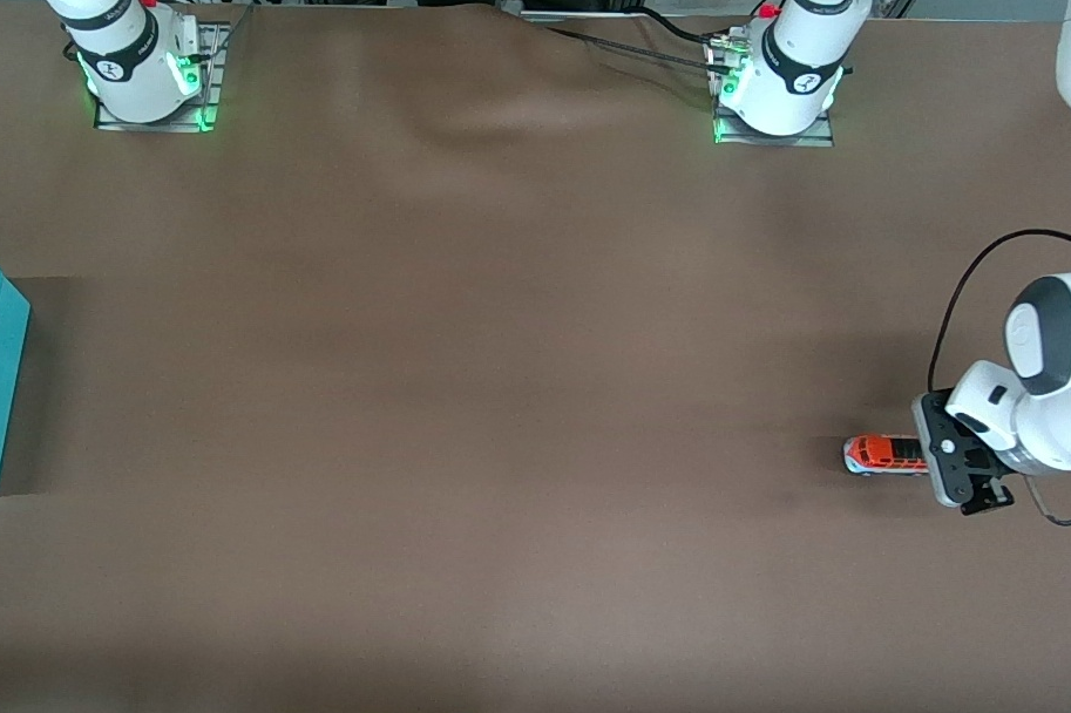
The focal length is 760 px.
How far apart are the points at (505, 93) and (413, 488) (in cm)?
66.4
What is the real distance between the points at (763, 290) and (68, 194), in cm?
109.3
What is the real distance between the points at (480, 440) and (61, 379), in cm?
61.8
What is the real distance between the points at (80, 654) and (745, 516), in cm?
90.3
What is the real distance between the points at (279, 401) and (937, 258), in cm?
102.5
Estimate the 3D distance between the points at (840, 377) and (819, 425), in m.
0.085
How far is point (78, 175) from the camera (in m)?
1.225
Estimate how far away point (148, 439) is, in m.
1.085
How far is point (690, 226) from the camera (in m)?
1.192
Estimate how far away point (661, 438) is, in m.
1.085
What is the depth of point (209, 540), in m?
1.037
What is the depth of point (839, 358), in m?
1.127
